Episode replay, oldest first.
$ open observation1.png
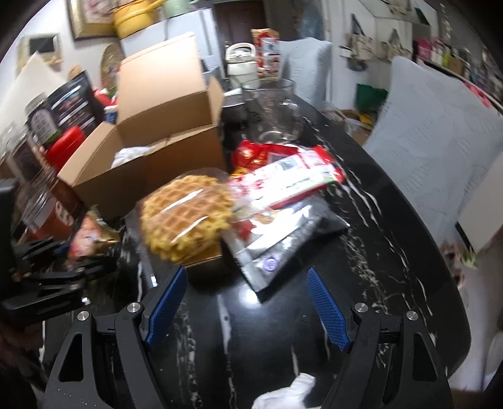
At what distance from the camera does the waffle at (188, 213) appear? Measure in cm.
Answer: Approx. 15.0 centimeters
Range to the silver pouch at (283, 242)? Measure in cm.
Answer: Approx. 15.9 centimeters
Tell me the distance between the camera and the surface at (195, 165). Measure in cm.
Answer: Approx. 23.3 centimeters
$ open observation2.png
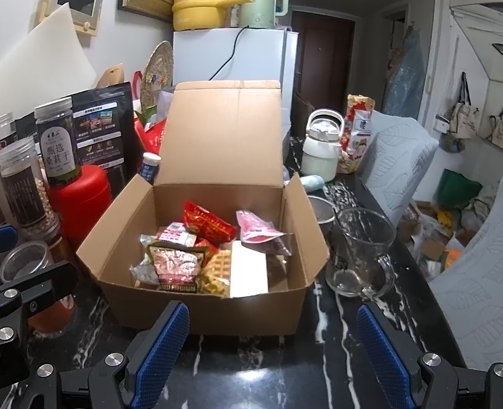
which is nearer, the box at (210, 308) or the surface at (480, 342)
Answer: The box at (210, 308)
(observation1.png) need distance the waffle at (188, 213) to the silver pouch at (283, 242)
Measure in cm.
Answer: Approx. 8.1 centimeters
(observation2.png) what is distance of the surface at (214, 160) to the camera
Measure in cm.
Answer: Approx. 46.9 centimeters
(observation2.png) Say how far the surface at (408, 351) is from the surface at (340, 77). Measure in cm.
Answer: Approx. 406.2 centimeters
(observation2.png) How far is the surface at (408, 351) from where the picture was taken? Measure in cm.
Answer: Approx. 7.3 centimeters
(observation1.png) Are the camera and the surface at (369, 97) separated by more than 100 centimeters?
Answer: Yes
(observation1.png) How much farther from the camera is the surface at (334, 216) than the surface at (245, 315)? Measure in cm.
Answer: Approx. 2.5 centimeters
